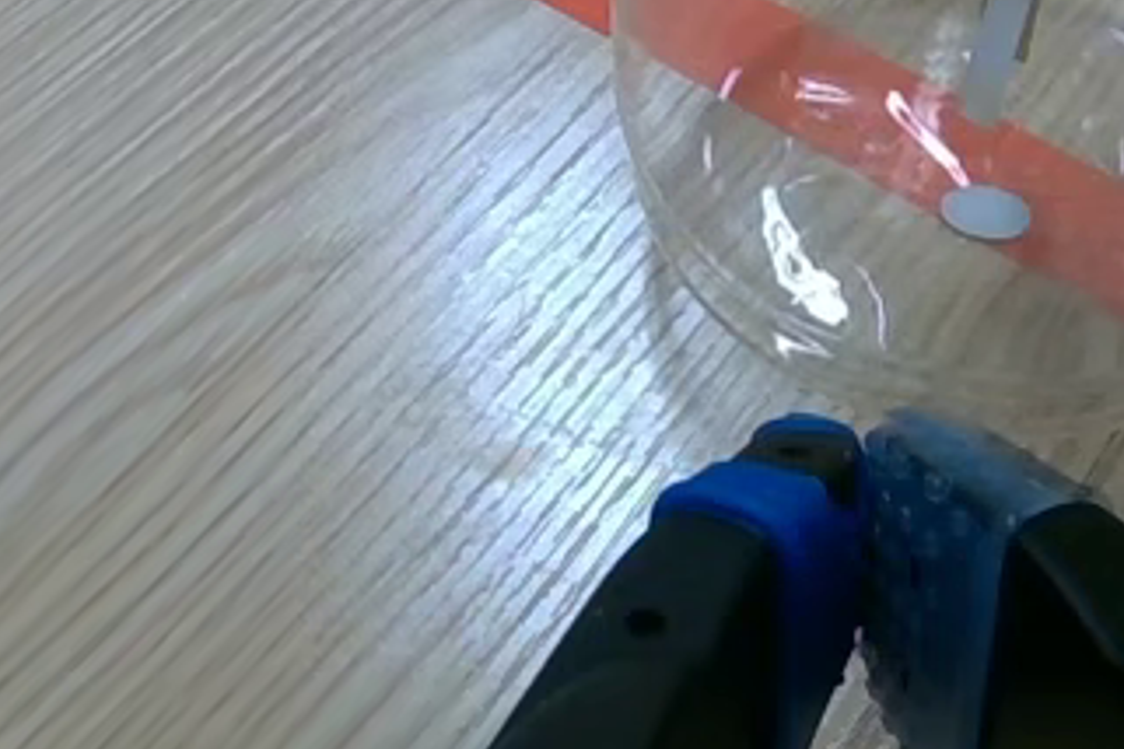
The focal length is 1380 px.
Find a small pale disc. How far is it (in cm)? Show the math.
Pixel: (989, 215)
Opposite edges: (940, 213), (1027, 213)
Size in the image = 1027 − 940 = 87 px
Actual size ≈ 1.2 cm
Distance from the camera = focal length × actual size ÷ size in the image = 1380 × 1.2 ÷ 87 = 19.0 cm
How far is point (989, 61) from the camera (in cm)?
19.7
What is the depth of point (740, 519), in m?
0.128
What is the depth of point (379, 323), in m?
0.180
